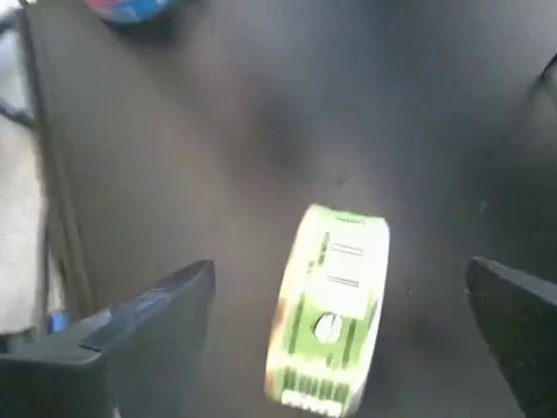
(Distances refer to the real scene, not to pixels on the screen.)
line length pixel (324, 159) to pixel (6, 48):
25.8 cm
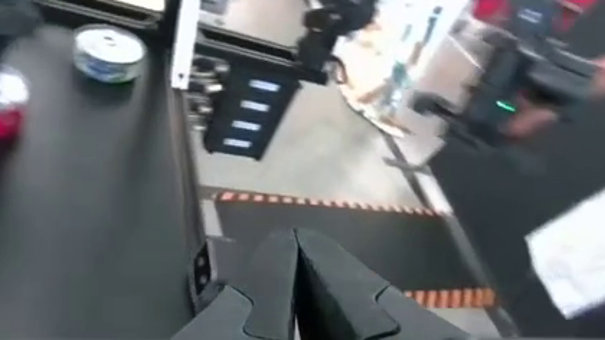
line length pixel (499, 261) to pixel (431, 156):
75.6 cm
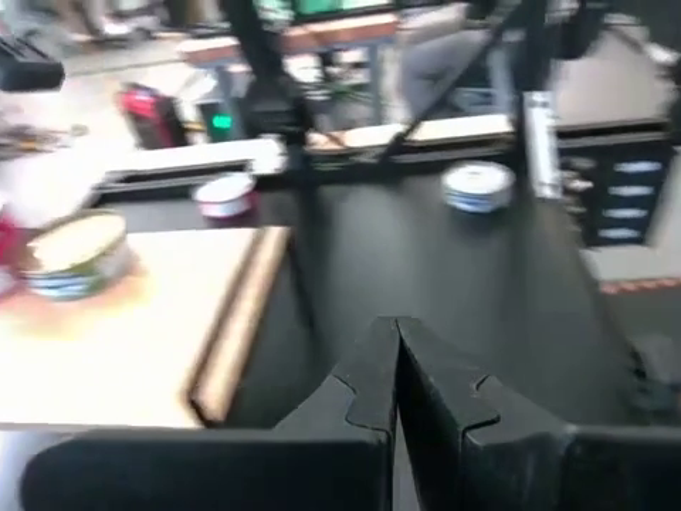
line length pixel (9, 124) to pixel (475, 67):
435.0 cm
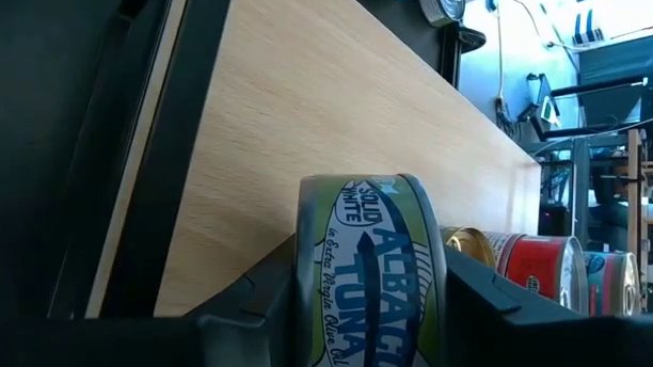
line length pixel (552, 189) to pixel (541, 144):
45.8 cm
